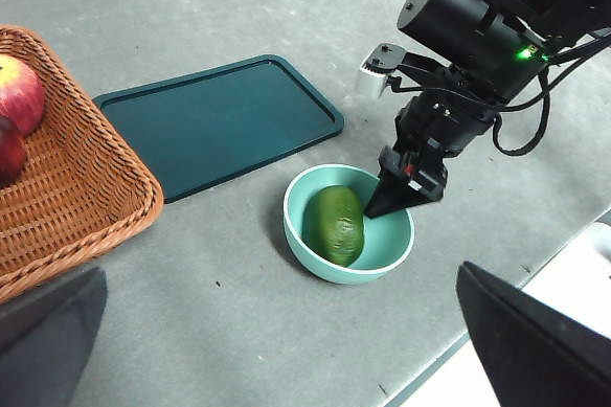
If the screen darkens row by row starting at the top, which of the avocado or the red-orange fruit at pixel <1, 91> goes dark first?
the red-orange fruit

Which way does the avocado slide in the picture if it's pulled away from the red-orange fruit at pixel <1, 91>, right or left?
right

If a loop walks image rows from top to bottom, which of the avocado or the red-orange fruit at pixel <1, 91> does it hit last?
the avocado

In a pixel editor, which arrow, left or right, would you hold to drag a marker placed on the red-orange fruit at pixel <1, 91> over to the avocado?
right

